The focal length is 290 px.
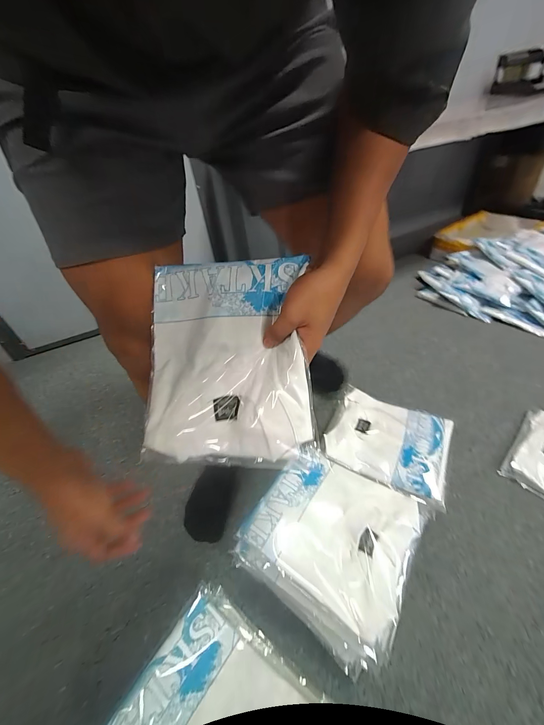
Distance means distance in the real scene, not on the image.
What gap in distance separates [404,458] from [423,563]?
0.20 m

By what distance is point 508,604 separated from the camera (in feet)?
1.76

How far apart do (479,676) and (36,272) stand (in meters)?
1.27

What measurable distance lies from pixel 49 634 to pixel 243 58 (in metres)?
1.02

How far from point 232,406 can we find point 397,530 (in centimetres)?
38.0

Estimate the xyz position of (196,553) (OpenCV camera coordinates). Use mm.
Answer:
(-172, 439, 663)

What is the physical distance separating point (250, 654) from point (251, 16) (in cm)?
82.0

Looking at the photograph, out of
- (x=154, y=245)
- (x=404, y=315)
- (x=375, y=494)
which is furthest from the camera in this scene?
(x=404, y=315)

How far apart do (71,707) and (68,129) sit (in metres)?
0.87

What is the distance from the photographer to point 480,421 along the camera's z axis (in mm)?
818

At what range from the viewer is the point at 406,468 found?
63.2 cm

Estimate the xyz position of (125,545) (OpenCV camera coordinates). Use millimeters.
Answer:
(-176, 220, 346)

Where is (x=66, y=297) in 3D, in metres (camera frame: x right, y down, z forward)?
(-0.599, -0.189, 0.842)

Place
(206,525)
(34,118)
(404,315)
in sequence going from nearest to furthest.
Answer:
(34,118), (206,525), (404,315)

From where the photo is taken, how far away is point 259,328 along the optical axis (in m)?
0.38

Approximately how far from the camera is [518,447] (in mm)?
717

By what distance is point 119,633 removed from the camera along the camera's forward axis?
56.7 cm

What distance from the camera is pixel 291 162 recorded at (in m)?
0.39

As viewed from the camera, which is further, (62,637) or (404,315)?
(404,315)

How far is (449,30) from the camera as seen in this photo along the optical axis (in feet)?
0.78

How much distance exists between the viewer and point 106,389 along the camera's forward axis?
1119 millimetres

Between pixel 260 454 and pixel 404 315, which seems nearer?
pixel 260 454

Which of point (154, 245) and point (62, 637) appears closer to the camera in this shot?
point (154, 245)
